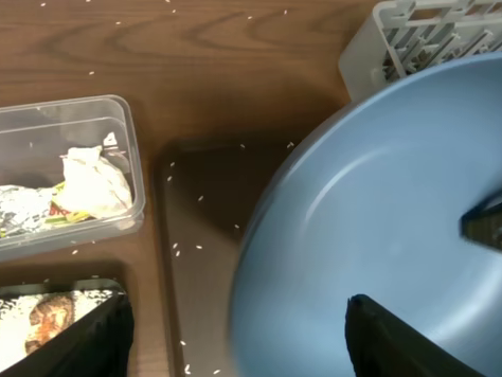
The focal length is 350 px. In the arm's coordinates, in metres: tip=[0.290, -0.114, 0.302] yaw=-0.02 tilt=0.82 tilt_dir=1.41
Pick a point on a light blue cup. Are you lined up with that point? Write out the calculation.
Light blue cup: at (467, 128)
Going straight down, the gripper lands at: (196, 314)
Error right in the image ≈ 0.114 m
Error up in the image ≈ 0.085 m
Image right, in the arm's axes = (cos(yaw), sin(yaw)) = (cos(-0.02), sin(-0.02)) = (1.000, -0.020)
Image up, in the arm's axes = (-sin(yaw), cos(yaw)) = (0.020, 1.000)
Move = error right × image right + error up × image up = 0.114 × (1.000, -0.020) + 0.085 × (0.020, 1.000) = (0.116, 0.083) m
New position = tip + move = (0.290, -0.114) + (0.116, 0.083) = (0.406, -0.031) m
Distance to move = √(0.116² + 0.083²) = 0.143 m
Lined up (within 0.02 m)? 0.143 ≥ 0.02, so no
